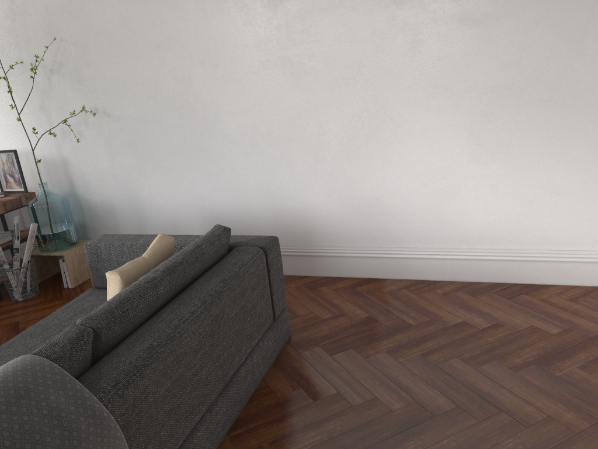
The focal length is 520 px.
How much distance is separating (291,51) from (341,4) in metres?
0.44

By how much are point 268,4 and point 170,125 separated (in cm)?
118

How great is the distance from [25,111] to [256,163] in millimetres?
2120

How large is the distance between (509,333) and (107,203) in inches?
130

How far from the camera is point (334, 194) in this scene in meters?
3.74

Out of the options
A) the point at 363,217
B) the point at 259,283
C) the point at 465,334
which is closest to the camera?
the point at 259,283

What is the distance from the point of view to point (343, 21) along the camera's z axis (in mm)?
3326

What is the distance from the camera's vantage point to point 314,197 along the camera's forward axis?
380 cm

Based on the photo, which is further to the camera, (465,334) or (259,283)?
(465,334)

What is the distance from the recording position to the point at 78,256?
14.2ft

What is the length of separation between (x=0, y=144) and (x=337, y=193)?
10.1ft

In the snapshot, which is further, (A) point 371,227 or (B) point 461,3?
(A) point 371,227

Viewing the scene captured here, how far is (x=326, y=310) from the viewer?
3413mm

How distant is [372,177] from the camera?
11.8ft

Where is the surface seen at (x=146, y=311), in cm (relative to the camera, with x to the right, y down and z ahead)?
(-61, 30, 207)

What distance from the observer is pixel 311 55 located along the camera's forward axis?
136 inches

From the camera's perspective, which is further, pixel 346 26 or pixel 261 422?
pixel 346 26

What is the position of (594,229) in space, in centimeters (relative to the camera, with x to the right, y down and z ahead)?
(186, -4, 326)

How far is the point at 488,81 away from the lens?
3175 mm

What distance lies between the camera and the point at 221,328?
2315mm

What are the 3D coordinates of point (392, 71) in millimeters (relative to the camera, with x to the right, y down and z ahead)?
(599, -1059, 3332)

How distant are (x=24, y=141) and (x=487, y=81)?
12.4 feet

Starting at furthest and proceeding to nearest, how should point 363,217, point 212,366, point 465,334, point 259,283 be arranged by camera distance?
point 363,217
point 465,334
point 259,283
point 212,366
